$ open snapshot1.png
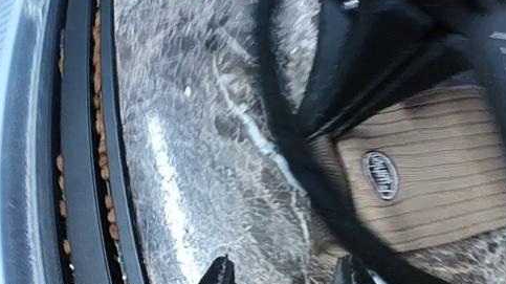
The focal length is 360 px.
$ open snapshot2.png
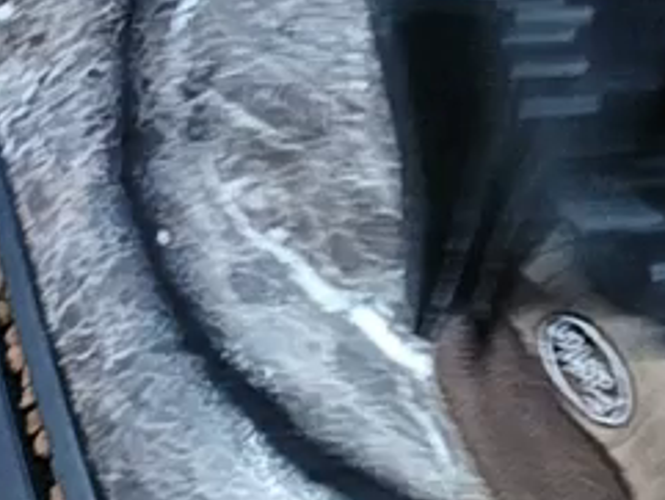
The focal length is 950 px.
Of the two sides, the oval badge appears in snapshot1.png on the right.
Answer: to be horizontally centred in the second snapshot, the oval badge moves left.
